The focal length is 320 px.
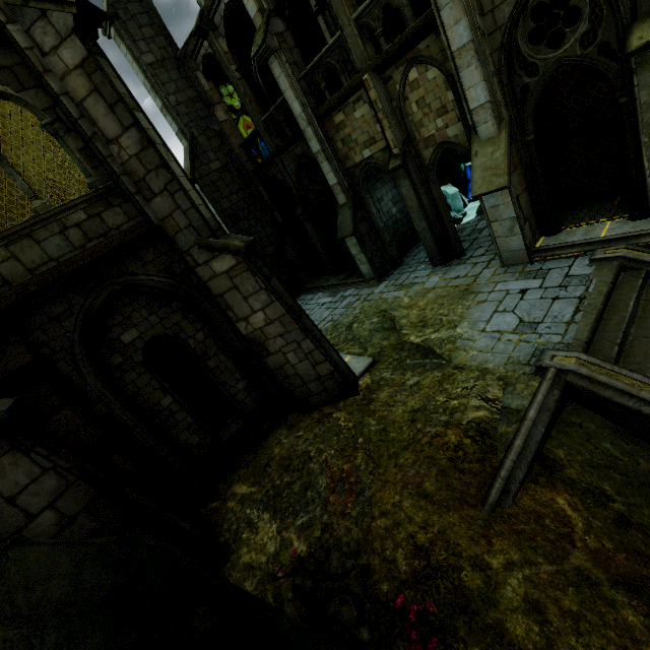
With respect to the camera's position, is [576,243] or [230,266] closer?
[230,266]

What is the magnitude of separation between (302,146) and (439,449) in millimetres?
12682

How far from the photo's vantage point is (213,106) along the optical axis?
1527cm

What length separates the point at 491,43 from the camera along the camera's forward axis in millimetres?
7629

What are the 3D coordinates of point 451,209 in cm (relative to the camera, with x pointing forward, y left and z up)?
(2297, -894, 815)

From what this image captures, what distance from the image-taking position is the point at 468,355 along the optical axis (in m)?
7.41

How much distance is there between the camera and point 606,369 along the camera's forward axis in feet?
18.1

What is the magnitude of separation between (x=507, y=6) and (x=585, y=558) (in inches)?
407

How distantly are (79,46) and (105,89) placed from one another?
614 mm

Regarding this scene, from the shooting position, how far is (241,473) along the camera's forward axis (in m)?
7.34

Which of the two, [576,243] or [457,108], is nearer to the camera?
[576,243]

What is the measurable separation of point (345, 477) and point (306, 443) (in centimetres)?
154

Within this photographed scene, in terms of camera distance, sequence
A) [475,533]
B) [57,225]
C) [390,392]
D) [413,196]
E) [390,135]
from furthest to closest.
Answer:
1. [413,196]
2. [390,135]
3. [390,392]
4. [57,225]
5. [475,533]

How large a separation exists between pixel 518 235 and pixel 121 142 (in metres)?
9.46

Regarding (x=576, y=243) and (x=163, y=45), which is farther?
(x=163, y=45)

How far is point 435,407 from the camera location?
20.7 feet

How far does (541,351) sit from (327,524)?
16.5ft

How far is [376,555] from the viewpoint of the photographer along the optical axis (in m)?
4.45

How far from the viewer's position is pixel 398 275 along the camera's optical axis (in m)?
13.5

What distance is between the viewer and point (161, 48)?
557 inches

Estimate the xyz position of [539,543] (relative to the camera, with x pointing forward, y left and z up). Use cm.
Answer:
(418, -276, -281)

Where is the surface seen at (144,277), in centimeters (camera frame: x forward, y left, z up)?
(643, 356, 93)

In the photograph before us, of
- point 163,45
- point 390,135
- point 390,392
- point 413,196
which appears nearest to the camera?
point 390,392
